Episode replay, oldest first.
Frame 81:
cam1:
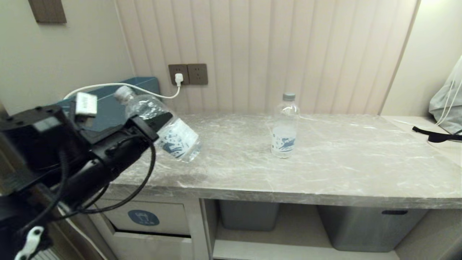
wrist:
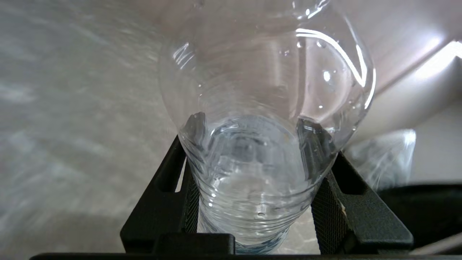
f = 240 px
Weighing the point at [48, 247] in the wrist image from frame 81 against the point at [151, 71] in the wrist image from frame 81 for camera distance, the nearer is the point at [48, 247] in the wrist image from frame 81.
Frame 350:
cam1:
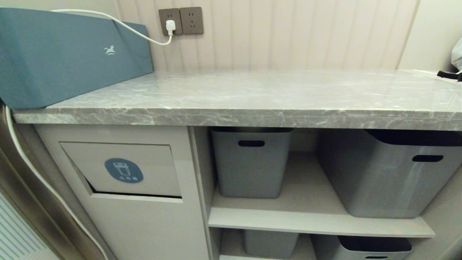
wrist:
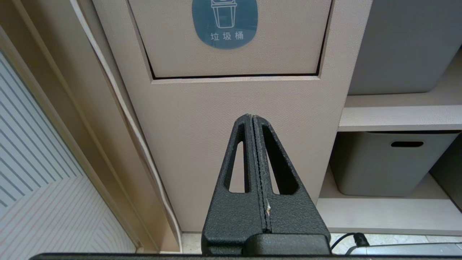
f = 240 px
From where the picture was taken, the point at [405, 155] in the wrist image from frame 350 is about 59.7 cm away.
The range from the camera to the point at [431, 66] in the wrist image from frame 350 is 45.8 cm.
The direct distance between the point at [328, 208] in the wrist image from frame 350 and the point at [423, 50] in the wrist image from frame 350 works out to 49.1 cm.
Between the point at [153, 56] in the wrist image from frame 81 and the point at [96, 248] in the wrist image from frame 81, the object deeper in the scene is the point at [153, 56] in the wrist image from frame 81.
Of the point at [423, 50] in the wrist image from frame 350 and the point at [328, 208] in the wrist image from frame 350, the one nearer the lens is the point at [423, 50] in the wrist image from frame 350.
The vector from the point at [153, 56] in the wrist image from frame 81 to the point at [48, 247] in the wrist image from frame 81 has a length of 38.7 cm.
